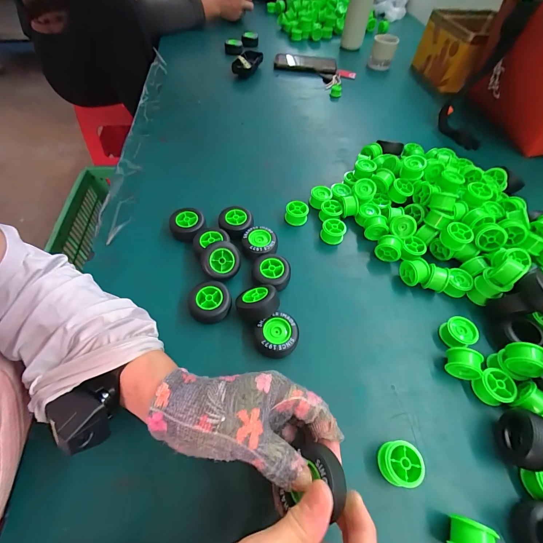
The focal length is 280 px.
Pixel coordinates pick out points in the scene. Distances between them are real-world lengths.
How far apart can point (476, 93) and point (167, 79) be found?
747 millimetres

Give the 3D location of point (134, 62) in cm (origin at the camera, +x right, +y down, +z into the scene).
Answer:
(-39.1, -59.5, 80.4)

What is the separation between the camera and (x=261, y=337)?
1.035 ft

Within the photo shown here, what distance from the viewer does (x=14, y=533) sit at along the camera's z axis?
0.741 feet

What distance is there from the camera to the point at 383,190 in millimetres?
453

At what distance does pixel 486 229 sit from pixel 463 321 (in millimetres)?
133

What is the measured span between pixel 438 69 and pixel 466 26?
16.8 cm

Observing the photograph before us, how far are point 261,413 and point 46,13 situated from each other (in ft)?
4.075

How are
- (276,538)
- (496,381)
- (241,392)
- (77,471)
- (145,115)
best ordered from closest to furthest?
(276,538), (241,392), (77,471), (496,381), (145,115)

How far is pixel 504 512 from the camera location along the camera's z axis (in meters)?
0.255

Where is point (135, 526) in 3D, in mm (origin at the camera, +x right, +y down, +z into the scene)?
(-114, 213, 237)

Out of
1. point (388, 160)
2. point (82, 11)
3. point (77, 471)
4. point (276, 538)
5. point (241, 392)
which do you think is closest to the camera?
point (276, 538)

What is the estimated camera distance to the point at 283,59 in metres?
0.907

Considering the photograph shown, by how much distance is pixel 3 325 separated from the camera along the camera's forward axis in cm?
26.7

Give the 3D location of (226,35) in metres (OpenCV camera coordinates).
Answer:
(-0.151, -0.789, 0.946)

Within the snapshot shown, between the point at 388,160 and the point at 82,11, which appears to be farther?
the point at 82,11

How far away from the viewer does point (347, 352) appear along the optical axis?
32.6 centimetres

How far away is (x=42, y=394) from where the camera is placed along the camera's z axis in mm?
226

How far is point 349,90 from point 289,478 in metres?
0.847

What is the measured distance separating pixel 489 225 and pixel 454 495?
312mm

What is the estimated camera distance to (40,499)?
0.236 meters

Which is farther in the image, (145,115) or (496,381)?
(145,115)

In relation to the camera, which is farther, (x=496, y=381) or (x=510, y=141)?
(x=510, y=141)
